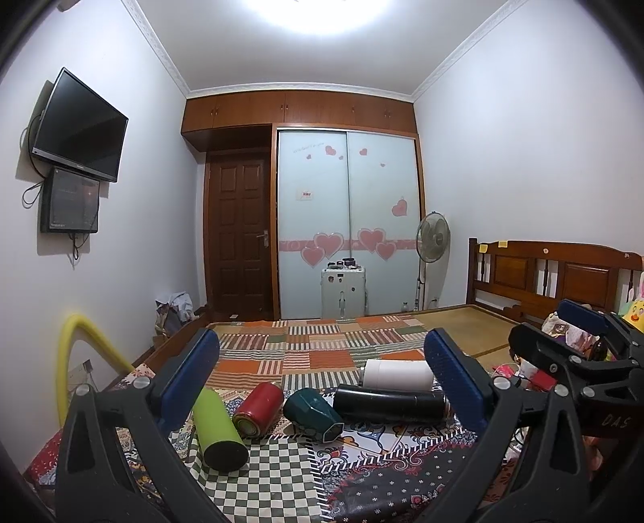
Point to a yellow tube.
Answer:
[64, 355]

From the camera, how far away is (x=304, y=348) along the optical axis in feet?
3.670

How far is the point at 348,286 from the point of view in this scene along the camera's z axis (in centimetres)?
200.4

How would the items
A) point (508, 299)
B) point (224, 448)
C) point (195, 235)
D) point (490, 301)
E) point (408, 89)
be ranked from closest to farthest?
1. point (224, 448)
2. point (508, 299)
3. point (490, 301)
4. point (408, 89)
5. point (195, 235)

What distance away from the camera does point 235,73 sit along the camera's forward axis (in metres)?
1.807

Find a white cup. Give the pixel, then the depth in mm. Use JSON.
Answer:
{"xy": [397, 375], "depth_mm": 402}

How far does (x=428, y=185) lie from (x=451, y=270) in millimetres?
925

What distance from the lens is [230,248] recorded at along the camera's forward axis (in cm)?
281.9

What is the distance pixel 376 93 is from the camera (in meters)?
2.251

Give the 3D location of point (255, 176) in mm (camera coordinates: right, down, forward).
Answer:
(-804, -998, 2790)

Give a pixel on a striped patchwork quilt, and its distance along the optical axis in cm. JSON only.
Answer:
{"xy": [318, 354], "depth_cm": 105.6}

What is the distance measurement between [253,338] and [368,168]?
1931mm

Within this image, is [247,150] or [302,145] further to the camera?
[247,150]

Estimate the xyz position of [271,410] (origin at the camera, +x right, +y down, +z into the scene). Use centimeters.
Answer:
(-8.6, 25.3, 35.3)

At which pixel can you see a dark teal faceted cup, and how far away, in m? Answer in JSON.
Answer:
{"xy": [313, 410], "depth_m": 0.327}

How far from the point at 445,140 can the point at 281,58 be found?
1.688 m

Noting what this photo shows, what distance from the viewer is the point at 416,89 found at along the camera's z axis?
211.9 centimetres

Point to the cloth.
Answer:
(282, 483)

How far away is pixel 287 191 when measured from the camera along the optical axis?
2301 millimetres

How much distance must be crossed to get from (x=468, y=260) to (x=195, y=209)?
2935 millimetres

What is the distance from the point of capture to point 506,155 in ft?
3.906

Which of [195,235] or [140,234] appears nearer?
[140,234]

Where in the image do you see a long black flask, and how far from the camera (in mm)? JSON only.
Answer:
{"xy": [389, 403], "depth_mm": 342}
